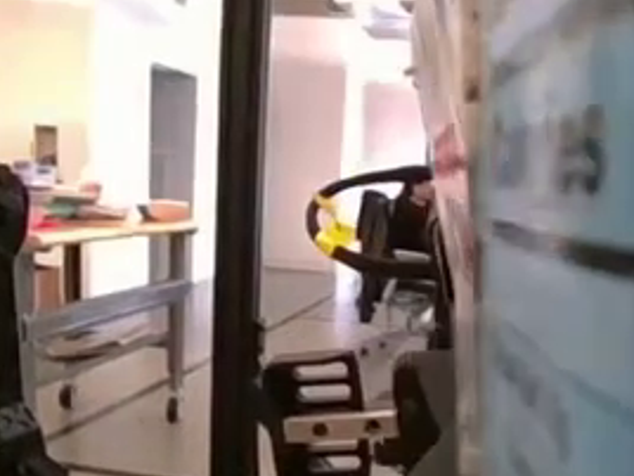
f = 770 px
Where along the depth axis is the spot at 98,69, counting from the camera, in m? Estimated at 4.896 m.
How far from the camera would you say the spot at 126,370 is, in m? The depth is 4.300 m.
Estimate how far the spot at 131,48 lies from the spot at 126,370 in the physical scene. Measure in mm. Approximately 1960 mm.
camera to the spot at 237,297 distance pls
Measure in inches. Estimated at 28.1 in.
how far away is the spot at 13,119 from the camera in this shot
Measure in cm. Its depth is about 499.5 cm.
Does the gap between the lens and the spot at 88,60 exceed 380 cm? yes
